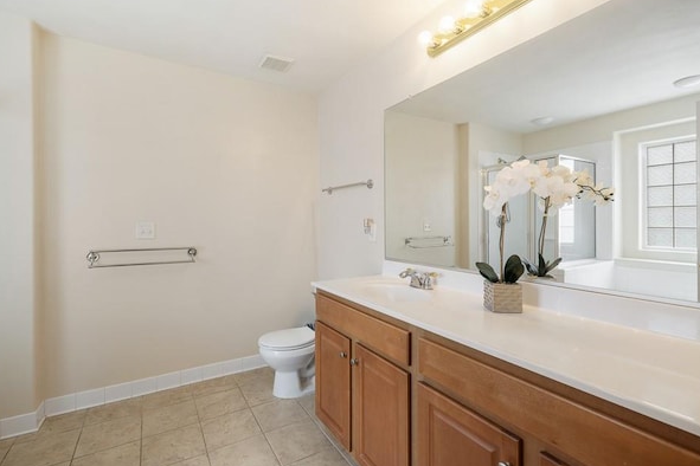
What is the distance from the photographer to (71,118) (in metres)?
2.03

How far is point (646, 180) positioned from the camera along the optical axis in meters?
1.03

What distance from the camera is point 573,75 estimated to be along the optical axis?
1.21m

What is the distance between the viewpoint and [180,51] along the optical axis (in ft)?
7.13

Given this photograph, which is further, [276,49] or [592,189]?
[276,49]

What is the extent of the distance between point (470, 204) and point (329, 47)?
54.7 inches

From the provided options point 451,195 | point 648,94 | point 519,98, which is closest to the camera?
point 648,94

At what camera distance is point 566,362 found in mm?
786

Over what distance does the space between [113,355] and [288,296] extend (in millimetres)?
1269

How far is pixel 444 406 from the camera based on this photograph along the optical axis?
1.04 m

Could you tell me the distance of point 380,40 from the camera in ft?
6.63

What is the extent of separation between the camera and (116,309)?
2178mm

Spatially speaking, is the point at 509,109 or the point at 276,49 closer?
the point at 509,109

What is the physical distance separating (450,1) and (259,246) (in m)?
2.08

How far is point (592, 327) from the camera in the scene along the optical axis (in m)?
1.06

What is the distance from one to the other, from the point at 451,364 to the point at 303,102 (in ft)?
8.24

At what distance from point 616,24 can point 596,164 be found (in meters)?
0.46

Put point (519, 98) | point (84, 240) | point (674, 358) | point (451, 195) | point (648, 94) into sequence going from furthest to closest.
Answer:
point (84, 240) > point (451, 195) > point (519, 98) > point (648, 94) > point (674, 358)

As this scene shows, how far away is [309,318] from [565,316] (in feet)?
7.02

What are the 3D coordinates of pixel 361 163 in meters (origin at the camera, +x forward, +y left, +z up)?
(2.31, -0.09, 0.49)

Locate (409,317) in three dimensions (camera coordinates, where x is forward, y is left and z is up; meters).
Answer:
(1.19, -0.22, -0.31)

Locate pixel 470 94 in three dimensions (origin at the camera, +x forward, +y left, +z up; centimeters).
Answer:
(159, -60, 69)

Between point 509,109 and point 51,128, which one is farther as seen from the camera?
point 51,128
